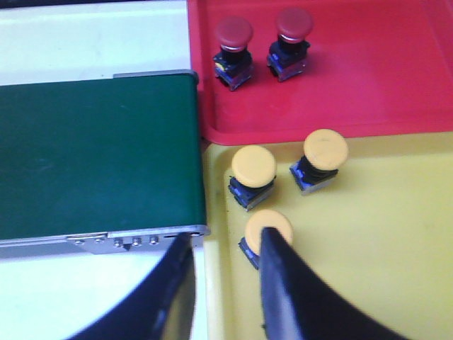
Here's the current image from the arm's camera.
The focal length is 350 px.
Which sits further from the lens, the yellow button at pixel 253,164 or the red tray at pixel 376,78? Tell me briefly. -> Probably the red tray.
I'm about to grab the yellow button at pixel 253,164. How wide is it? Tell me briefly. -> Around 1.4 inches, I'd say.
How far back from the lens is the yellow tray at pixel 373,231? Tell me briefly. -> 13.5 inches, roughly.
